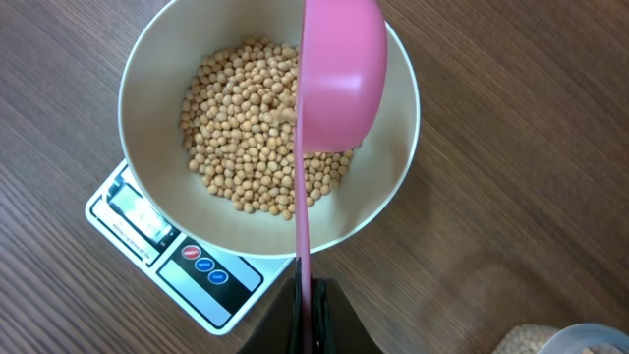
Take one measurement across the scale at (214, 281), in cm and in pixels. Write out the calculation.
True size ≈ 15.1 cm
Opposite edges: (112, 174), (256, 300)
Size in pixels = sqrt((256 - 112)^2 + (300 - 174)^2) = 191 px
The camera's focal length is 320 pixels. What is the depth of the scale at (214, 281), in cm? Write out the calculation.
Distance from the camera = focal length * true size / size in pixels = 320 * 15.1 / 191 = 25.3 cm
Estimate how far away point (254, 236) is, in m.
0.193
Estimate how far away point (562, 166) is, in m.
0.290
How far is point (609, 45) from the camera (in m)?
0.307
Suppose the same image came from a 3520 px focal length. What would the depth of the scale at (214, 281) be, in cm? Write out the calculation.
Distance from the camera = focal length * true size / size in pixels = 3520 * 15.1 / 191 = 278.3 cm
